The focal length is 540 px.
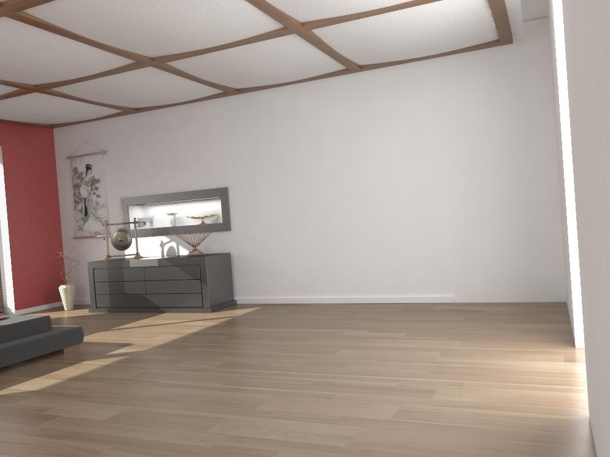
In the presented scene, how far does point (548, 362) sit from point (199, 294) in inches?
149

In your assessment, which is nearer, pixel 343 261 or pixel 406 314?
pixel 406 314

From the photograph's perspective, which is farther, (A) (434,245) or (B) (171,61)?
(A) (434,245)

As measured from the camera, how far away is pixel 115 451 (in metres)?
2.32

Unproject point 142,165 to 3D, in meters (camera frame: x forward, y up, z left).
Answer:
(6.86, 0.80, 2.05)

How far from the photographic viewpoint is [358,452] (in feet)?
6.99

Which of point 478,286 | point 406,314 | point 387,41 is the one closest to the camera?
point 387,41

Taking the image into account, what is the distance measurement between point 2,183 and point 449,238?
5.39 meters

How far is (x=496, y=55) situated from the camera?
5.11 metres

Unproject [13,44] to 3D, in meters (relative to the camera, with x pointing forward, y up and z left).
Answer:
(3.95, 1.33, 2.10)

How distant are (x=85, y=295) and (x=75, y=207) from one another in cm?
120

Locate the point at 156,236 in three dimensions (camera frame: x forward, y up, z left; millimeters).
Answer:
(6821, -100, 1858)

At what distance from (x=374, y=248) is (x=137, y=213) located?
327 centimetres

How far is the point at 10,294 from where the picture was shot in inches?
267

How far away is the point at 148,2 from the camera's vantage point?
3.38 meters

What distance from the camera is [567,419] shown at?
2298 mm

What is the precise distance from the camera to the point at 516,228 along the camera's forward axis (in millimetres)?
5105

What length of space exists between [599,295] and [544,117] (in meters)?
4.02

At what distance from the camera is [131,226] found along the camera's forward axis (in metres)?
7.01

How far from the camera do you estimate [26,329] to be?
4.18m

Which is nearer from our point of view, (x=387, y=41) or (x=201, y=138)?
(x=387, y=41)

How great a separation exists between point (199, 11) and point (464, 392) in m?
2.82

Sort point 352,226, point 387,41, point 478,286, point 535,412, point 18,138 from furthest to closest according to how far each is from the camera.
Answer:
point 18,138
point 352,226
point 478,286
point 387,41
point 535,412
